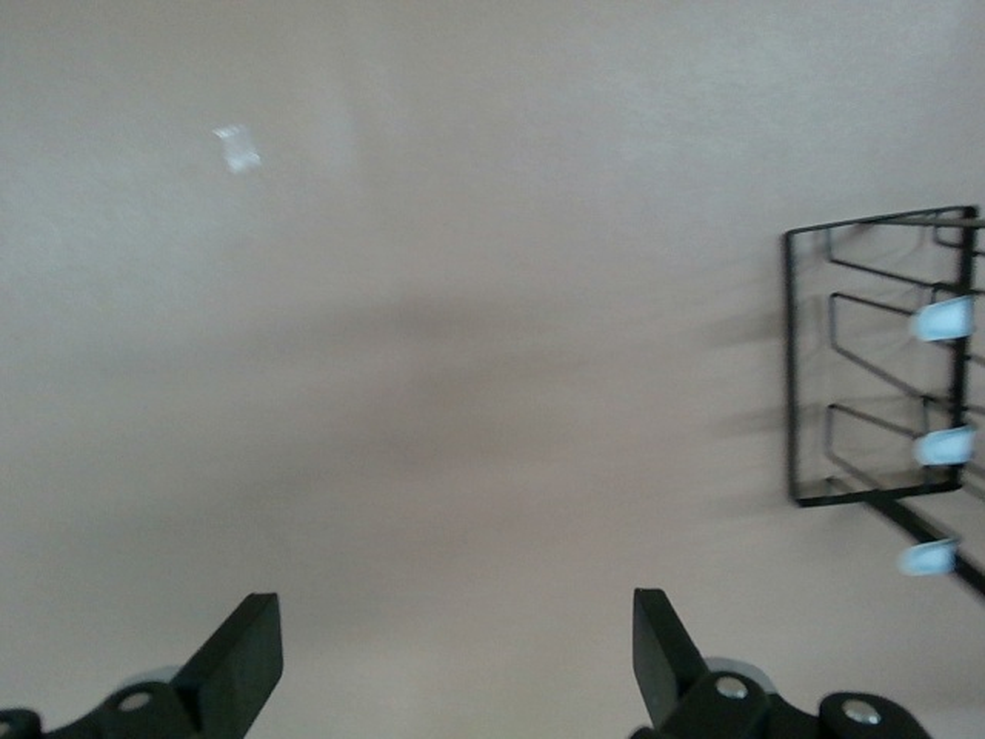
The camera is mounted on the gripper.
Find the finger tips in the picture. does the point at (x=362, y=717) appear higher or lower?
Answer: The point at (x=362, y=717) is lower in the picture.
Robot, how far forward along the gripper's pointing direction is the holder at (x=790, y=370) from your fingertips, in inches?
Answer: The holder at (x=790, y=370) is 12.2 inches ahead.
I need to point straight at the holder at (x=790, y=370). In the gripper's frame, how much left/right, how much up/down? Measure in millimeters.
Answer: Move 241 millimeters right and 40 millimeters up.
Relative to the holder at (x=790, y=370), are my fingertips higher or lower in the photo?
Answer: In the photo, the fingertips appear lower than the holder at (x=790, y=370).
